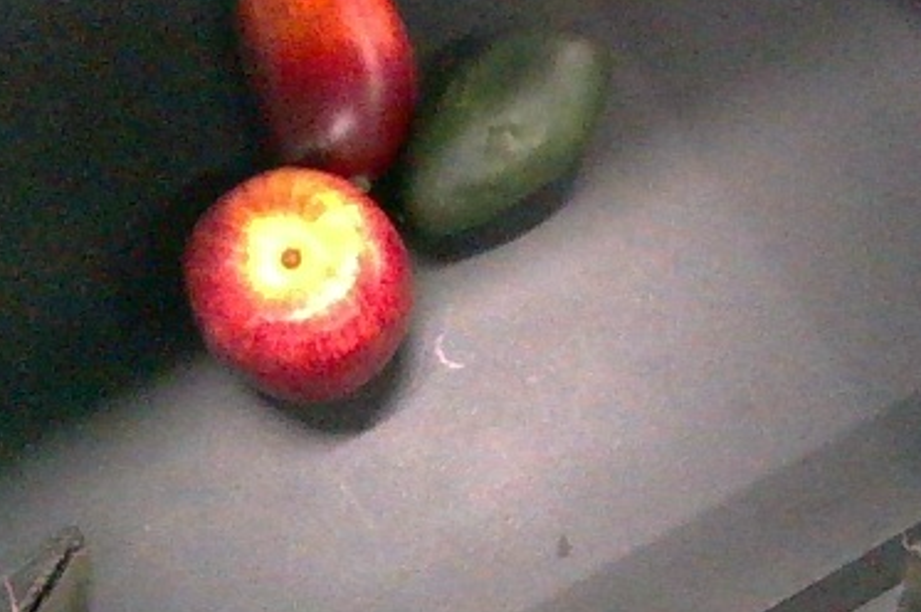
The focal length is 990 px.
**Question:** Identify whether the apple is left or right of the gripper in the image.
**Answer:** Left

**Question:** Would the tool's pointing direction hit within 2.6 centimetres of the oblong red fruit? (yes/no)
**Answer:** No

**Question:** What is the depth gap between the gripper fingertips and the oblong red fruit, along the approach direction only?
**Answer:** 27.8 centimetres

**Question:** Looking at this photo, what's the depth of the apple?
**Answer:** 30.3 centimetres

